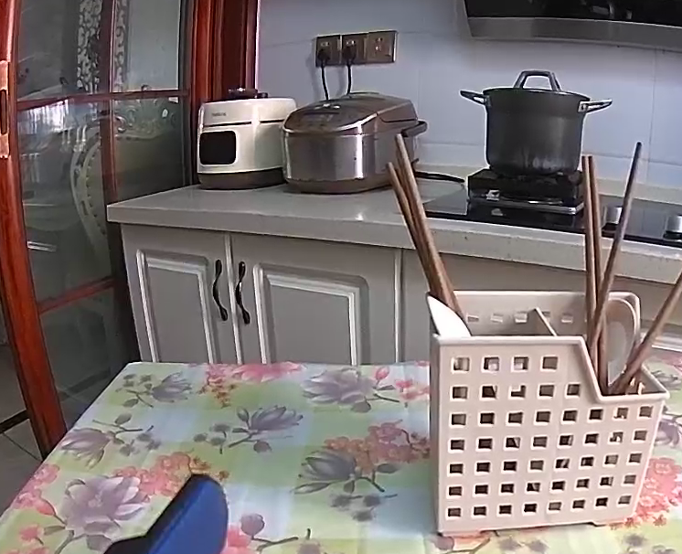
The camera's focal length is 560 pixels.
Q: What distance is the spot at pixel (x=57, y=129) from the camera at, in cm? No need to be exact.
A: ~130 centimetres
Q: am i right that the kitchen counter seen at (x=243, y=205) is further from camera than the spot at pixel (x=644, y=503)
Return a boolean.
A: true
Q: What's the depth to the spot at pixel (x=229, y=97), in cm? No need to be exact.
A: ~142 centimetres
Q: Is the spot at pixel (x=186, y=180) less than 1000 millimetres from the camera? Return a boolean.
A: false
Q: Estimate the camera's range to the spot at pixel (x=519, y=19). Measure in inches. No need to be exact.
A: ~45 inches
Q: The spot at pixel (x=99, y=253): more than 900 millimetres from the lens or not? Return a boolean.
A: true
